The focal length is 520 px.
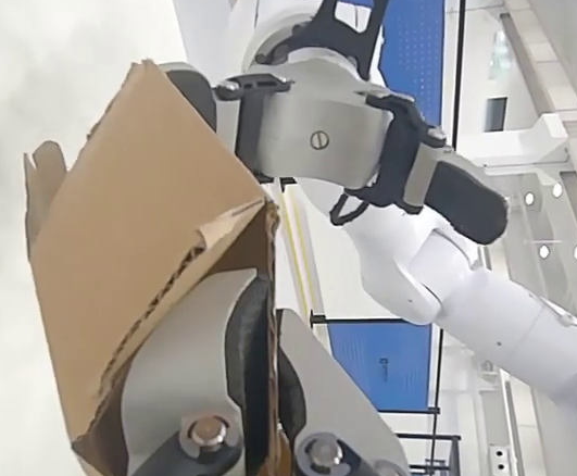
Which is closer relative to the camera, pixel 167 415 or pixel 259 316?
pixel 167 415

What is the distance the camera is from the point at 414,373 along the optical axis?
406.8 cm

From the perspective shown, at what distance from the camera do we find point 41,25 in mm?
379

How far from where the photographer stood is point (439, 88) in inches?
122.34

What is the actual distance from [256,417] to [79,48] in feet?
1.321

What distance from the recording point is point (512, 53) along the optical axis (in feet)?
21.575

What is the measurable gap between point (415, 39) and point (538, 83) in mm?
4097

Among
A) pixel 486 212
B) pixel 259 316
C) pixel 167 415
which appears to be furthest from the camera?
pixel 486 212

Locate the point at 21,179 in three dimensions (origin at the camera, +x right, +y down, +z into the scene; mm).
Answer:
(-177, -39, 345)

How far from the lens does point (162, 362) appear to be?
3.83 inches

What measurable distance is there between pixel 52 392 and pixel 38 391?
0.050 feet

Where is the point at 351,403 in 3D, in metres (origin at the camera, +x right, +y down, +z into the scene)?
(0.012, 0.032, 0.097)

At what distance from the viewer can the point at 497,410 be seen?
5009 millimetres

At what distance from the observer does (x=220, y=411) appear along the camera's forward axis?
0.088 metres

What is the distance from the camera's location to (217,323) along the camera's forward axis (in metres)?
0.104

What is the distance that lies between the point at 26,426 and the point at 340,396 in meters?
0.311

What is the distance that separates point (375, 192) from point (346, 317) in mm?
4053

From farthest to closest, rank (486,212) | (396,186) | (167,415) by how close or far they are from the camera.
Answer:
(396,186)
(486,212)
(167,415)

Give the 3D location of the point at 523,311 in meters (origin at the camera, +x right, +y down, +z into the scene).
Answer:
(0.248, 0.077, 0.547)

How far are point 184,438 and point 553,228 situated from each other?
6.702 m

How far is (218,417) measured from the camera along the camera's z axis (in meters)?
0.085

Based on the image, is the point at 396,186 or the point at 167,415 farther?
the point at 396,186

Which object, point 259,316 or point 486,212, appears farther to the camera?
point 486,212
